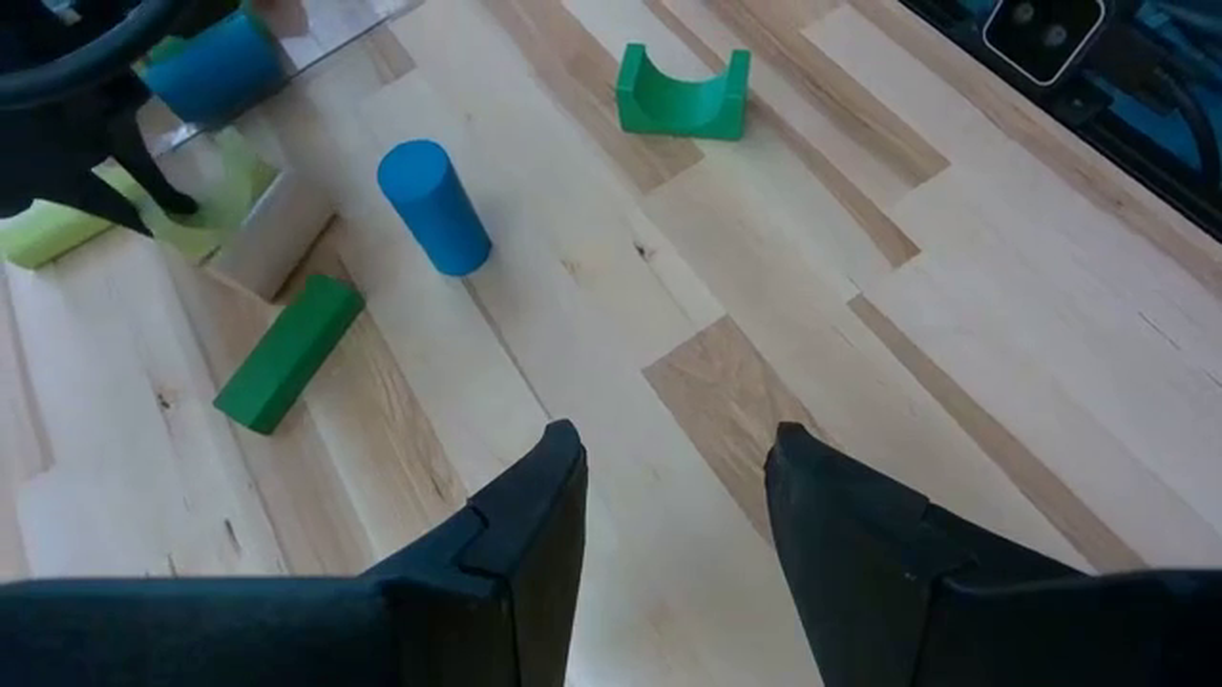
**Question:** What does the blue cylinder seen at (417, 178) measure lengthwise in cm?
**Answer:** 6.2

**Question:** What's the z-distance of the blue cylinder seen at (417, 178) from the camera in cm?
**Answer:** 24.0

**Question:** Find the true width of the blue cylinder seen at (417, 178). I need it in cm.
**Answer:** 2.7

